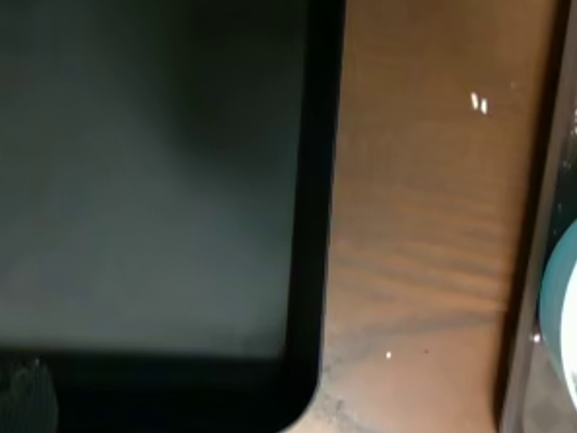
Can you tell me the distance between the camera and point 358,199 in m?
0.262

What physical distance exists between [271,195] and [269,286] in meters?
0.037

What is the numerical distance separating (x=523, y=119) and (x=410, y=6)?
69 mm

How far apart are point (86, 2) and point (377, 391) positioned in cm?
19.6

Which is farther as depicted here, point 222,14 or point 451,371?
point 451,371

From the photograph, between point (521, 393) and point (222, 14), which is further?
point (521, 393)

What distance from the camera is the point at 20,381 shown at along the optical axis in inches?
3.60

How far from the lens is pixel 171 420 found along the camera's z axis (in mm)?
253

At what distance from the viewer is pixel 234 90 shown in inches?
9.96

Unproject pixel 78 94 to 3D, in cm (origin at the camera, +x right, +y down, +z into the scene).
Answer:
(-8.1, -4.8, 25.0)

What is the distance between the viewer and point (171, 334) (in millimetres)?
260

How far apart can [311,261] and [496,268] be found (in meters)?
0.081

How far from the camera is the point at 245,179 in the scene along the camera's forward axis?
0.841ft

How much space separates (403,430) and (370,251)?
0.077 metres

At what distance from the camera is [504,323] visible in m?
0.270

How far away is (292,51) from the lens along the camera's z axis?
25.2 cm

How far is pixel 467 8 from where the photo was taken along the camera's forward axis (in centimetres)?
25.8

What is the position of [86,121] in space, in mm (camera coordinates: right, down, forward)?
(-78, -37, 251)

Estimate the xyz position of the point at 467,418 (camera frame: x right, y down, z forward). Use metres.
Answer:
(0.077, 0.086, 0.272)

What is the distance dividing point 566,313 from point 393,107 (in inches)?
4.16
